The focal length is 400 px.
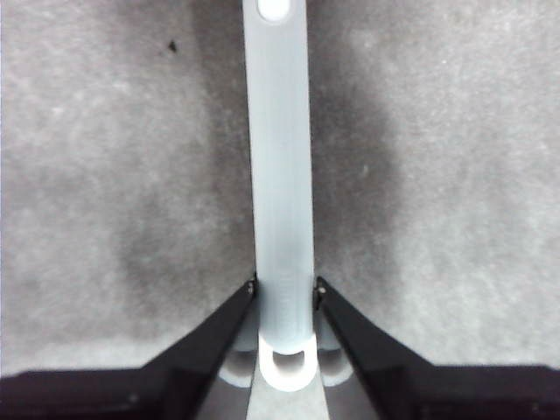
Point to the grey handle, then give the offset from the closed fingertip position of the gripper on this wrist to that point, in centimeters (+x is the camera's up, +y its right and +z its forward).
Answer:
[282, 175], offset (3.7, -0.1, -2.0)

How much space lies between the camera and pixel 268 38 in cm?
10.9

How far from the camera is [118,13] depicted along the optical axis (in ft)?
0.43

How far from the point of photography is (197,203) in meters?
0.14

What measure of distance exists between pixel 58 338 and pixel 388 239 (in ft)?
0.38

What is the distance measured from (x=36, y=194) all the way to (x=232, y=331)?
8.6 cm

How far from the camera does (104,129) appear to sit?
13.3 centimetres

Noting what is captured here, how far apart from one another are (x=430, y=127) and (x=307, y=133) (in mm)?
54

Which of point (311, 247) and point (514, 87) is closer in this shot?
point (311, 247)

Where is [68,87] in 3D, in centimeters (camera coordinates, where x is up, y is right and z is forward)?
(4.1, -7.2, 13.2)

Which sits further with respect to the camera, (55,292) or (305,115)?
(55,292)

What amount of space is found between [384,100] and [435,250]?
57 millimetres

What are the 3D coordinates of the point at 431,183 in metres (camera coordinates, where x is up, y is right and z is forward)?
(0.010, 0.052, 0.142)

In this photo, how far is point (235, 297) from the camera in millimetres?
114

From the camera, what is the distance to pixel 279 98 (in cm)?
11.1

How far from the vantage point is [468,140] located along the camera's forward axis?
143 mm

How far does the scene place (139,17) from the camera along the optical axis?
0.13 metres
